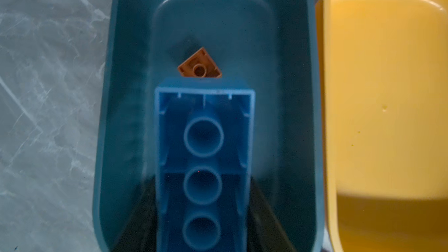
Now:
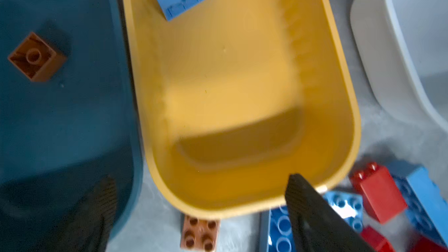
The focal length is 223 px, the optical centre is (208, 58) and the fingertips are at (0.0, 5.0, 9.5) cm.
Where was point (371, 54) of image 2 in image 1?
out of view
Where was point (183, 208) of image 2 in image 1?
out of view
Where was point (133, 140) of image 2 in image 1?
[319, 184]
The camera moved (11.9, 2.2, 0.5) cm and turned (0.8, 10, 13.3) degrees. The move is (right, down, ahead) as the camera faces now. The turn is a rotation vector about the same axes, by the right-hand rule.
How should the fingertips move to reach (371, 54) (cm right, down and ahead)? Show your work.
Match in image 1: out of view, so can't triangulate
Estimated depth: about 21.9 cm
Right of the camera = (x - centre x) * depth / focal length = (371 - 208) * 21.9 / 223 = 16.0 cm
Down from the camera = (y - centre y) * depth / focal length = (54 - 58) * 21.9 / 223 = -0.4 cm
Offset = (right, down, depth) - fingertips = (16.0, -0.4, 21.9) - (0.0, 5.0, 9.5) = (16.0, -5.4, 12.4) cm
Would the fingertips close on that exact spot? no
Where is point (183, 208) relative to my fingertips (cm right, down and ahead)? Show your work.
Match in image 1: out of view, so can't triangulate
Estimated depth: about 15.7 cm
Right of the camera: about -1.7 cm
Down from the camera: about 9.9 cm
Offset = (right, down, depth) - fingertips = (-1.7, 9.9, 15.7) - (0.0, 5.0, 9.5) = (-1.7, 4.9, 6.2) cm
Would the fingertips close on that exact spot? no
